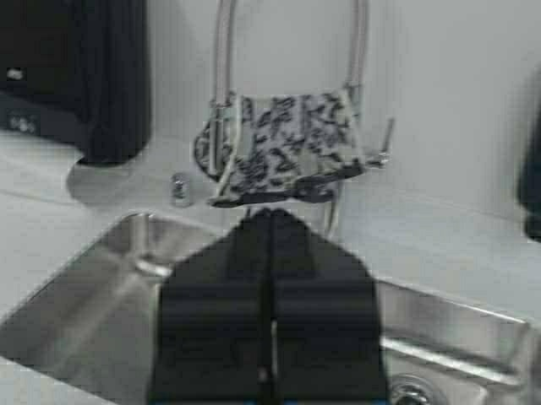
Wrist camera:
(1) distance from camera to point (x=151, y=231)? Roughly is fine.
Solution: 923 mm
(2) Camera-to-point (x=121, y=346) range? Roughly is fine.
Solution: 839 mm
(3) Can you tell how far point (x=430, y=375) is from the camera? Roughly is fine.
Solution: 832 mm
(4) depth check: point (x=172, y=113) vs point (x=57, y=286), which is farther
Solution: Point (x=172, y=113)
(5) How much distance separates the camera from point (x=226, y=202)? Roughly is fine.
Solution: 726 mm
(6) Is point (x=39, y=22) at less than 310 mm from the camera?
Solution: No
